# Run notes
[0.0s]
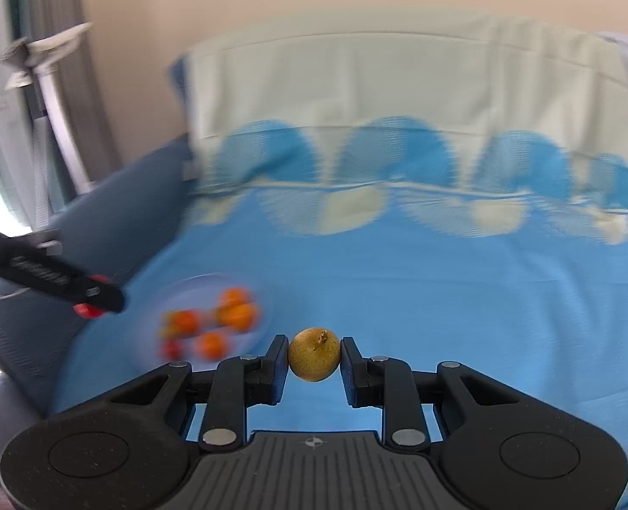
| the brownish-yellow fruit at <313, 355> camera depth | 12.2 cm |
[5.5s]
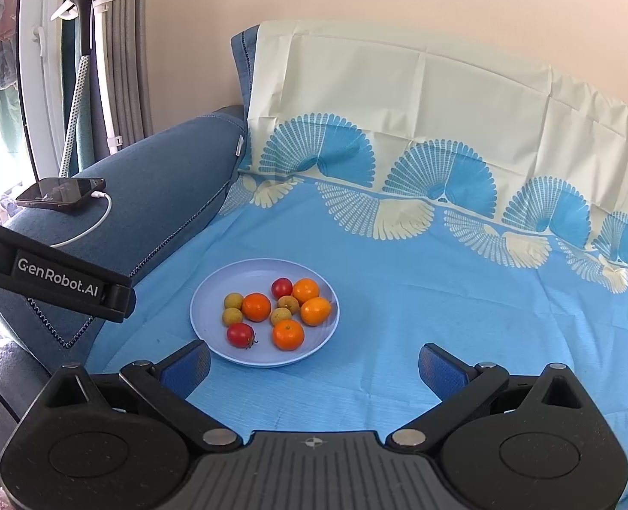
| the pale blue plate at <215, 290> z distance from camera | 43.1 cm |
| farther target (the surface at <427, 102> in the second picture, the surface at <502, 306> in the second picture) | The surface at <427, 102> in the second picture |
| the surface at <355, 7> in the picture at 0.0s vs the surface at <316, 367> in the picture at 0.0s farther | The surface at <355, 7> in the picture at 0.0s |
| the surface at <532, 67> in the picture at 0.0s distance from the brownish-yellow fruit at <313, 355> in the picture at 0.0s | 73.7 cm |
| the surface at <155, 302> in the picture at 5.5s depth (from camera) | 41.0 cm |
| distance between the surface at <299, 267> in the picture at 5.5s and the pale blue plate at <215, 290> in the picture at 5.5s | 12.5 cm |
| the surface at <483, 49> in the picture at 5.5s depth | 53.3 cm |
